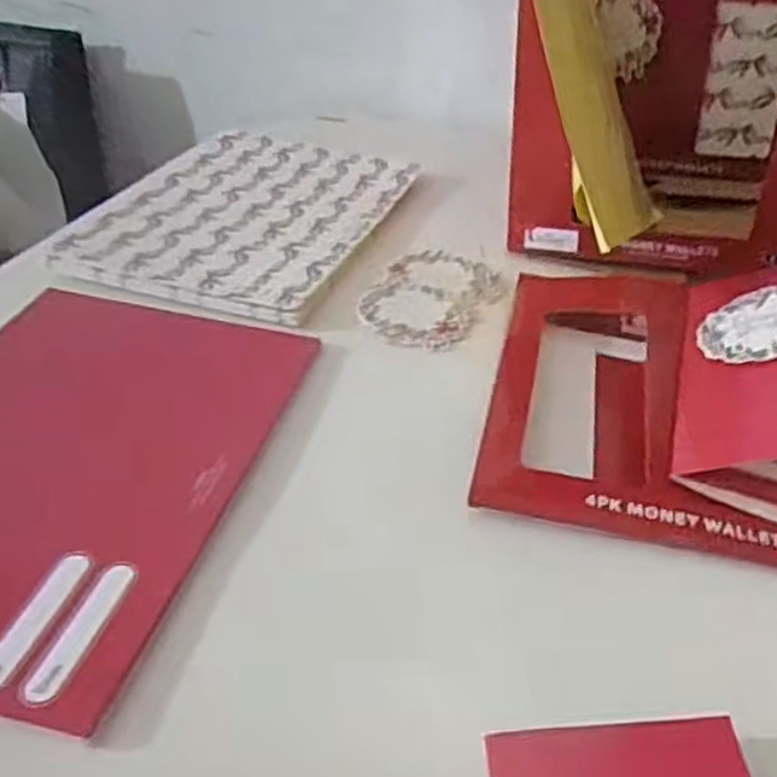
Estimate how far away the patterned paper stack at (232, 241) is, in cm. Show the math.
Edge pixels: (46, 262), (418, 168)
Real size ≈ 27.7 cm
Apparent size = √((418 - 46)² + (262 - 168)²) = 384 px
Focal length ≈ 850 px
Depth = focal length · real size / apparent size = 850 · 27.7 / 384 = 61.3 cm
